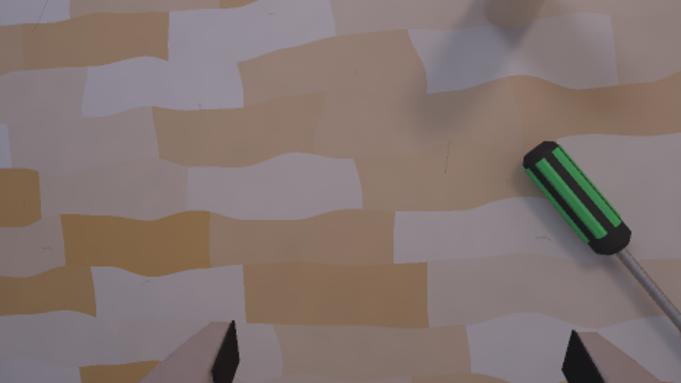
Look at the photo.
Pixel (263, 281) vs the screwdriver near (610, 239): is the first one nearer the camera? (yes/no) No
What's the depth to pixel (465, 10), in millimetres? About 213 millimetres
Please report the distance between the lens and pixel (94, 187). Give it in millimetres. About 266 millimetres
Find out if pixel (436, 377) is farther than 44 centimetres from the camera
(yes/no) No
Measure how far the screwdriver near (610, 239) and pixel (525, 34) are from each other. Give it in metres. About 0.10 metres
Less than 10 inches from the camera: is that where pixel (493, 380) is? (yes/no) Yes
